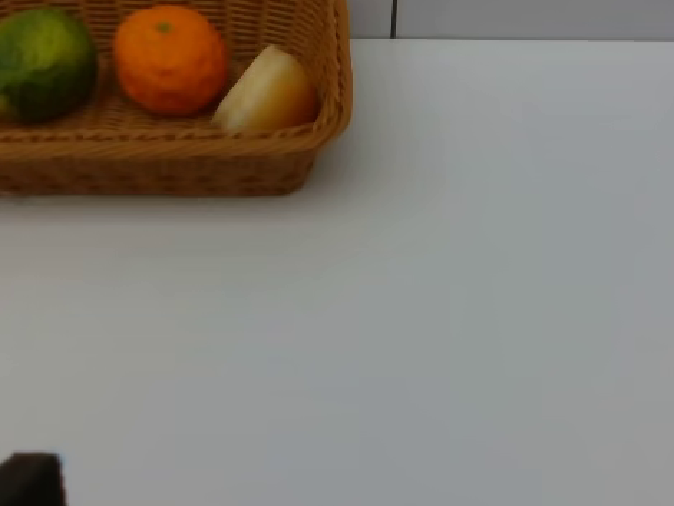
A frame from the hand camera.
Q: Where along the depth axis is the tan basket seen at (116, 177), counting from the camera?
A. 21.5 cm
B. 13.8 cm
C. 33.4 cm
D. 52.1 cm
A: D
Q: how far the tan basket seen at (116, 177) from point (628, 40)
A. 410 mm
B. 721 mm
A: A
